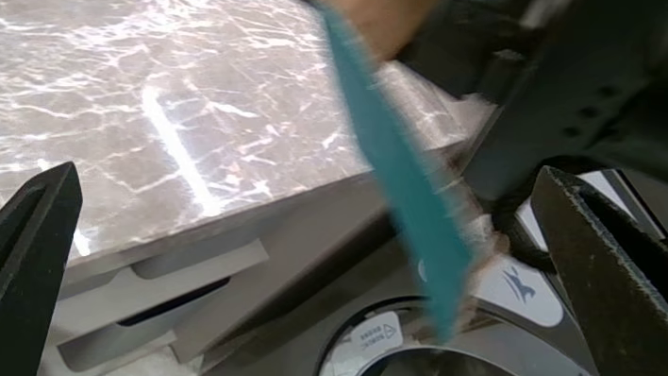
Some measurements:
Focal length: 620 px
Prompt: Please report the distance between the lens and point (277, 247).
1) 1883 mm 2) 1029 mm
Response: 2

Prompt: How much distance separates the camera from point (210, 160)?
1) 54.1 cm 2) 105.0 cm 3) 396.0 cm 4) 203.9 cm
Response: 1

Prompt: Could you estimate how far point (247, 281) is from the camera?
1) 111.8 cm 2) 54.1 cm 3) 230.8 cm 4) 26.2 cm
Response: 1

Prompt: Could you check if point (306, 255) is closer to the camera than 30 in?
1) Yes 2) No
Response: 2

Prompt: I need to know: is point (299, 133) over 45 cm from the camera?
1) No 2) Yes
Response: 2

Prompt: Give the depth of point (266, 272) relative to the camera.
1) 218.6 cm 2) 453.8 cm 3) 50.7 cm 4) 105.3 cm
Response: 4

